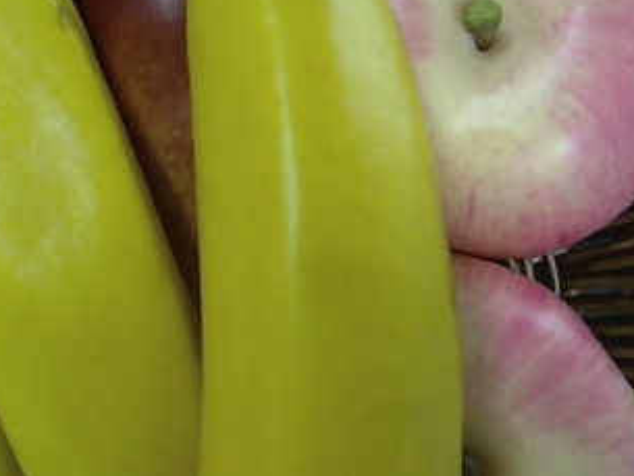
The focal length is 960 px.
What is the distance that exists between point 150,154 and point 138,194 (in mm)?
20

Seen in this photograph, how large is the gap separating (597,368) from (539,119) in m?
0.049

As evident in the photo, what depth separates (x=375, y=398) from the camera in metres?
0.143

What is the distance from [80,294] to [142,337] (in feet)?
0.046

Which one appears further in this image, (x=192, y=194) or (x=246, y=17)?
(x=192, y=194)

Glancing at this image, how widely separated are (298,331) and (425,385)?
0.021 metres

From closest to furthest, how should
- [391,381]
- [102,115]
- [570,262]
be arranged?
[391,381] → [102,115] → [570,262]

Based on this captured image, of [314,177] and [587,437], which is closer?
[314,177]

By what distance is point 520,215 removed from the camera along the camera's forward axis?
197 mm

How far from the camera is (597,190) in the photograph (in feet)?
0.641

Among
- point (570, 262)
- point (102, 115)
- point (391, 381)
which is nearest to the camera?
point (391, 381)

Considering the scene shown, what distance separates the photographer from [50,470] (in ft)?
0.561

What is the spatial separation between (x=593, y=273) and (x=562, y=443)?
0.265ft

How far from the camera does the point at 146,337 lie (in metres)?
0.173

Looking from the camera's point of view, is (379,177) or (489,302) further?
(489,302)

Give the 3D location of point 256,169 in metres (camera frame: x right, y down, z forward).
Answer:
(-0.009, -0.010, 0.146)

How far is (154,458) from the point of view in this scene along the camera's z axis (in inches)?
6.81

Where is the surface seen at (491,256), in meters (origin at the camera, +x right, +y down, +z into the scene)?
(0.036, 0.004, 0.207)

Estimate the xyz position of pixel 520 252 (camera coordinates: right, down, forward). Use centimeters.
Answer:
(4.2, 0.3, 20.6)

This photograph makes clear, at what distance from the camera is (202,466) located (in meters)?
0.150

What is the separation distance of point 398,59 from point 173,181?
6.2 centimetres

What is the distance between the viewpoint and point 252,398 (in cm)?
14.2

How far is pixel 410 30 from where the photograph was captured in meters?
0.196
